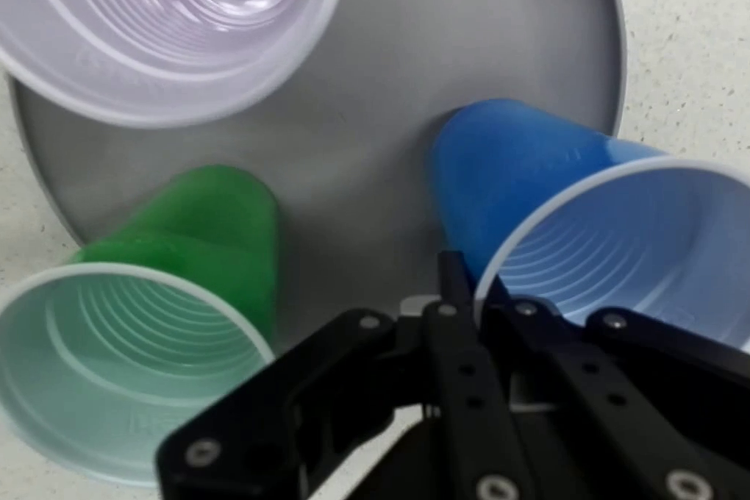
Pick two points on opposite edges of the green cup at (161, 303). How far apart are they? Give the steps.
Real size ≈ 13.5 cm
Edge pixels: (29, 444), (268, 190)
Size in the image = √((268 - 29)² + (444 - 190)²) = 349 px
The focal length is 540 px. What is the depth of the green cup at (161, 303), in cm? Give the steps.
Depth = focal length · real size / size in the image = 540 · 13.5 / 349 = 20.9 cm
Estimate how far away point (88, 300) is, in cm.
20.8
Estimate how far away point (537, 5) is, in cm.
23.1
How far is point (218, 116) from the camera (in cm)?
12.7
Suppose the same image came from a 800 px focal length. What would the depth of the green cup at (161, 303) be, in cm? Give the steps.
Depth = focal length · real size / size in the image = 800 · 13.5 / 349 = 30.9 cm
